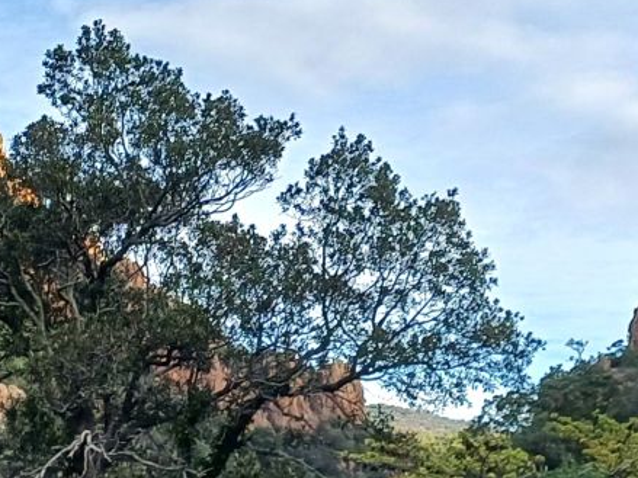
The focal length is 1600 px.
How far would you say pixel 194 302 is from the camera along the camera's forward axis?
14713mm

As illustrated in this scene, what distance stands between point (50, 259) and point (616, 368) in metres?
46.9

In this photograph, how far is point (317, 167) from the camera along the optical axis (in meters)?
15.5

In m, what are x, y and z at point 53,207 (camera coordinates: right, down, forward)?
(-2.55, -0.30, 15.09)

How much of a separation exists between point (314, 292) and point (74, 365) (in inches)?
103

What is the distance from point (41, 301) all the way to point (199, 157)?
205cm

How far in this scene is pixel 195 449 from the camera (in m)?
14.5

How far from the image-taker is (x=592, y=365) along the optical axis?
141 ft

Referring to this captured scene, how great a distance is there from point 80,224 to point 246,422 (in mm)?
2429

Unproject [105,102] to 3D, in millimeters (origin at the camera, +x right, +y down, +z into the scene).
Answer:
(-2089, -1325, 15383)

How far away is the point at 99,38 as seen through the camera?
611 inches

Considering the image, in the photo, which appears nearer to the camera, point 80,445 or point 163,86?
point 80,445

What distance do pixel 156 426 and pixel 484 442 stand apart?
38.5 feet

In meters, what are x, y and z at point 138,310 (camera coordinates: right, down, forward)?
(-1.68, 0.66, 14.62)

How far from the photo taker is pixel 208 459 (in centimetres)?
1444

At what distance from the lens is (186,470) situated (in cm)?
1376

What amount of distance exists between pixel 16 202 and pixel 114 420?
260cm

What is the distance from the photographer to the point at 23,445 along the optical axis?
13640 mm

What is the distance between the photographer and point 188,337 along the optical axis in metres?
14.4
